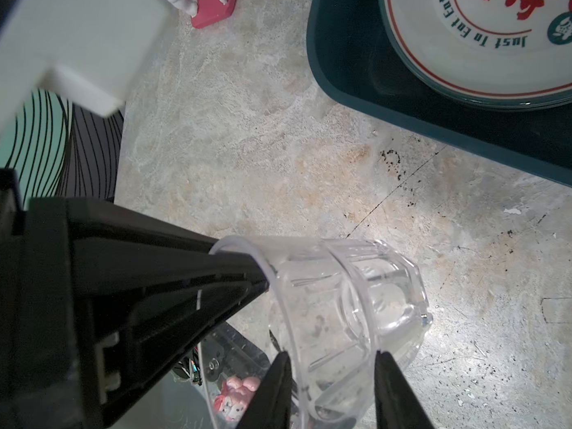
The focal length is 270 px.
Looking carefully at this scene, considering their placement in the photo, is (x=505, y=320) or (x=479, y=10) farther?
(x=505, y=320)

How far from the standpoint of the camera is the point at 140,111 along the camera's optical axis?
1.626ft

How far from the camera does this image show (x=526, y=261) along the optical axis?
189mm

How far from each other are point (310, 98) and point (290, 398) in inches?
10.64

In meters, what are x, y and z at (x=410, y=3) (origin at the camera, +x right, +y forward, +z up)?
(0.094, 0.191, 0.149)

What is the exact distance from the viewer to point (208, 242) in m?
0.131

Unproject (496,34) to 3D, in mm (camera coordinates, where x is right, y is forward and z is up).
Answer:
(143, 164, 116)

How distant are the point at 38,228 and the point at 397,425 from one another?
10.8 cm

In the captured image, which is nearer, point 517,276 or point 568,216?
point 568,216

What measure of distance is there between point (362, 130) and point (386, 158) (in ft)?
0.119

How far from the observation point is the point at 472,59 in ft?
0.564

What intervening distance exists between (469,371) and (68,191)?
0.683 metres

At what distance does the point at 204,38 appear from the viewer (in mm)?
385

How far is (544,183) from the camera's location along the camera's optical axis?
177 mm

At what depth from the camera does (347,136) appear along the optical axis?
0.895ft

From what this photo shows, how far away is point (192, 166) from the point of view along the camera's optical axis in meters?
0.429

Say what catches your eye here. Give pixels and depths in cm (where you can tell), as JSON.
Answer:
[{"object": "clear glass", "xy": [352, 299]}, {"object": "plastic bin", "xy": [481, 138]}, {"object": "white plate", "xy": [501, 52], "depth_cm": 16.3}]
